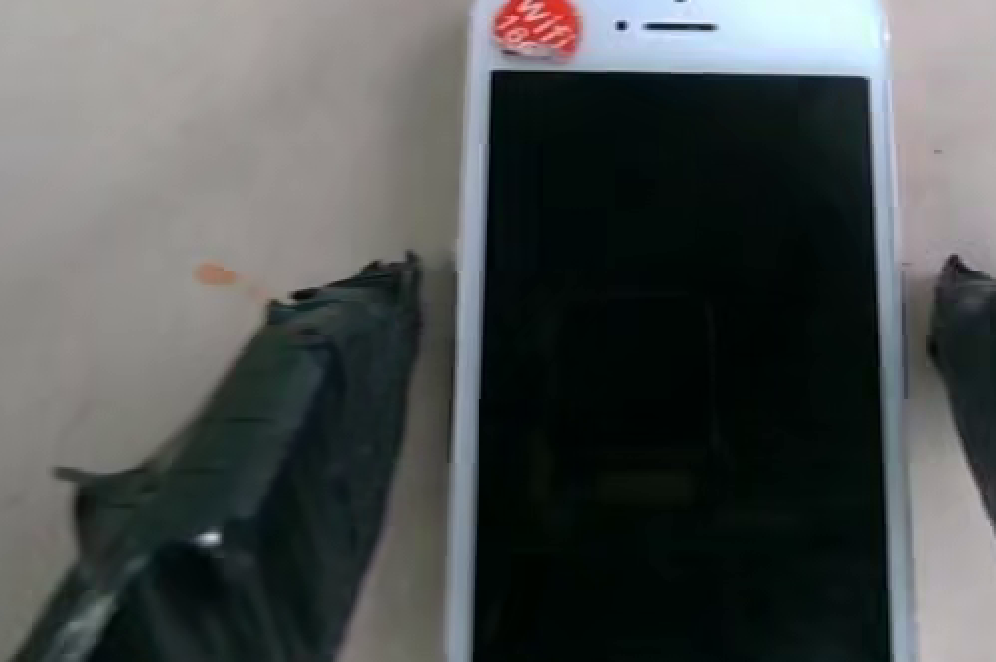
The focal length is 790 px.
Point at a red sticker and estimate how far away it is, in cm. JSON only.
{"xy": [537, 24], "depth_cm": 10.4}
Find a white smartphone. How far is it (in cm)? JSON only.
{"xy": [679, 499], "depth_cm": 8.9}
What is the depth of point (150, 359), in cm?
10.2
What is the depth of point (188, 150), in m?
0.109
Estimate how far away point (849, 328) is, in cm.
9.3
